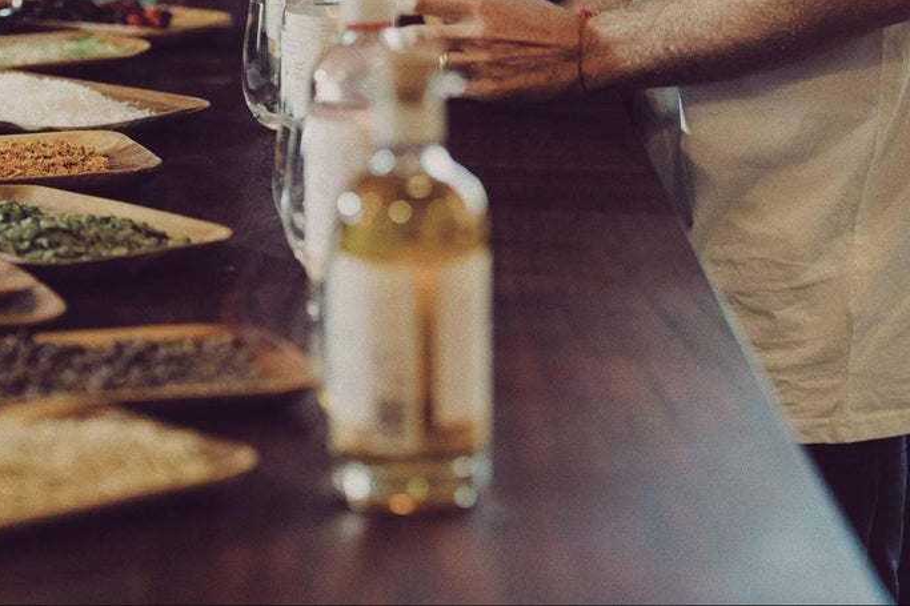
longest extent of the bottle with amber liquid @ <408, 310>	0.21 meters.
width of the bottle with amber liquid @ <408, 310> in scene	0.08 meters.
the bottle with amber liquid @ <408, 310> depth value	1.21 meters.
